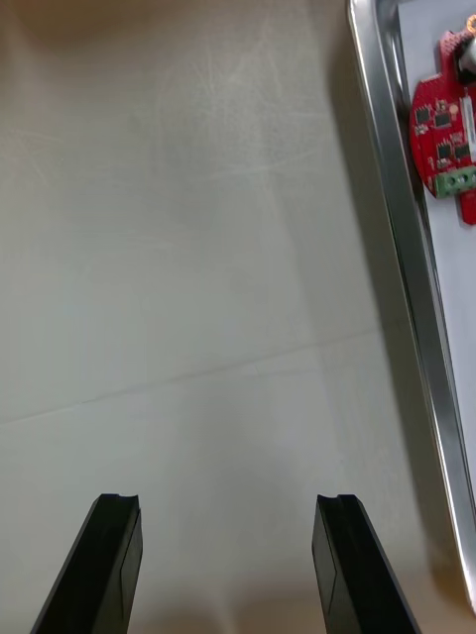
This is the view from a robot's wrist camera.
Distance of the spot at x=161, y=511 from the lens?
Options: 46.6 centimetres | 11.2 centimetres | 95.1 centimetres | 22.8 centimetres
22.8 centimetres
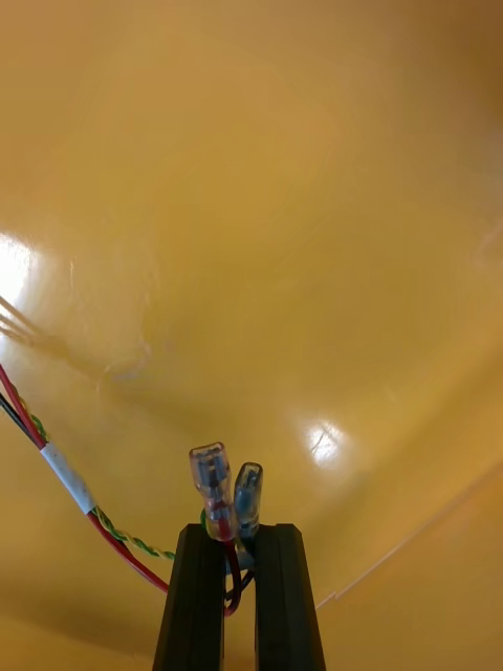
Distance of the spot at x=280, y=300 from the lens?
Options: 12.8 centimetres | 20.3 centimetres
12.8 centimetres
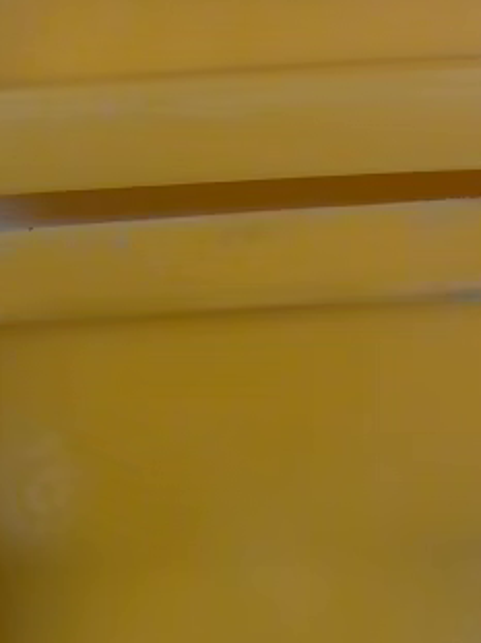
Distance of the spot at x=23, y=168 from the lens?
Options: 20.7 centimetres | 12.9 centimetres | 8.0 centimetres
12.9 centimetres
